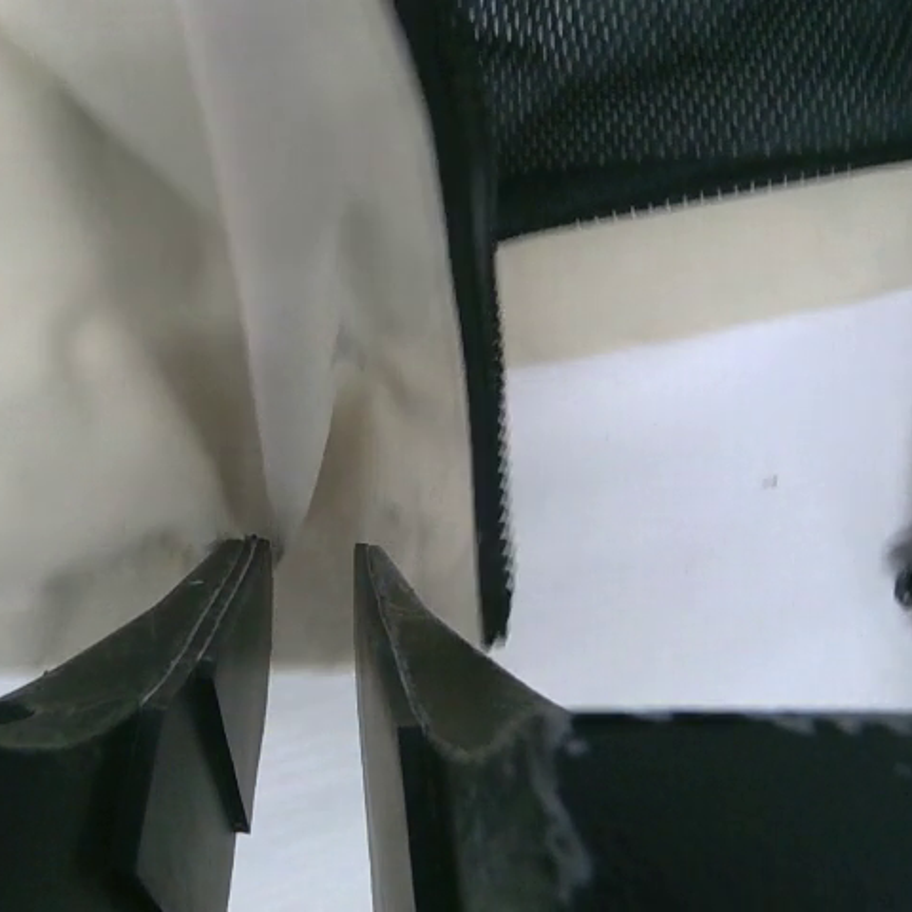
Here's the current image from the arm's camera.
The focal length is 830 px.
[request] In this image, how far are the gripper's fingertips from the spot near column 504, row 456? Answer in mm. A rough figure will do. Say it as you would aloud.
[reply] Fifty-one millimetres
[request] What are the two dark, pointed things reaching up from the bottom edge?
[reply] The gripper's fingers
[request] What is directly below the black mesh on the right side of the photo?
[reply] A cream-coloured strip
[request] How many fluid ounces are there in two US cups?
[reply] There are 16 US fluid ounces in two US cups.
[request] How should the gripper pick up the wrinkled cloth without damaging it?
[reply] Pinch a raised fold gently
